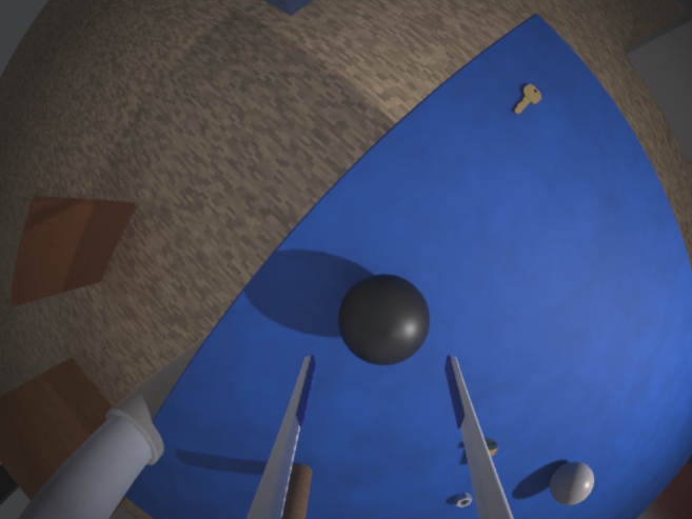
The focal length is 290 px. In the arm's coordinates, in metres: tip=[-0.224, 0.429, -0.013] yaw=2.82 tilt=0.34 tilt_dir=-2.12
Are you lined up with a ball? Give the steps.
Ball: at (383, 319)
Where the gripper would land: (375, 335)
Offset right in the picture ≈ 0.005 m
Offset up in the picture ≈ 0.009 m
Picture right, in the arm's axes = (cos(yaw), sin(yaw)) = (cos(2.82), sin(2.82)) = (-0.949, 0.316)
Picture up, in the arm's axes = (-sin(yaw), cos(yaw)) = (-0.316, -0.949)
Move = offset right × picture right + offset up × picture up = 0.005 × (-0.949, 0.316) + 0.009 × (-0.316, -0.949) = (-0.008, -0.007) m
Target = tip + move = (-0.224, 0.429) + (-0.008, -0.007) = (-0.232, 0.422) m
Distance to move = √((-0.008)² + (-0.007)²) = 0.011 m
Lined up (within 0.02 m)? 0.011 < 0.02, so yes
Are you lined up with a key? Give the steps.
Key: at (528, 98)
Where the gripper would land: (375, 335)
Offset right in the picture ≈ 0.152 m
Offset up in the picture ≈ 0.198 m
Picture right, in the arm's axes = (cos(yaw), sin(yaw)) = (cos(2.82), sin(2.82)) = (-0.949, 0.316)
Picture up, in the arm's axes = (-sin(yaw), cos(yaw)) = (-0.316, -0.949)
Move = offset right × picture right + offset up × picture up = 0.152 × (-0.949, 0.316) + 0.198 × (-0.316, -0.949) = (-0.207, -0.140) m
Target = tip + move = (-0.224, 0.429) + (-0.207, -0.140) = (-0.431, 0.289) m
Distance to move = √((-0.207)² + (-0.140)²) = 0.250 m
Lined up (within 0.02 m)? 0.250 ≥ 0.02, so no
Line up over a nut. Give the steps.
Nut: at (462, 499)
Where the gripper would land: (375, 335)
Offset right in the picture ≈ 0.111 m
Offset up in the picture ≈ -0.259 m
Picture right, in the arm's axes = (cos(yaw), sin(yaw)) = (cos(2.82), sin(2.82)) = (-0.949, 0.316)
Picture up, in the arm's axes = (-sin(yaw), cos(yaw)) = (-0.316, -0.949)
Move = offset right × picture right + offset up × picture up = 0.111 × (-0.949, 0.316) + (-0.259) × (-0.316, -0.949) = (-0.023, 0.281) m
Target = tip + move = (-0.224, 0.429) + (-0.023, 0.281) = (-0.247, 0.710) m
Distance to move = √((-0.023)² + 0.281²) = 0.282 m
Lined up already (within 0.02 m)? 0.282 ≥ 0.02, so no
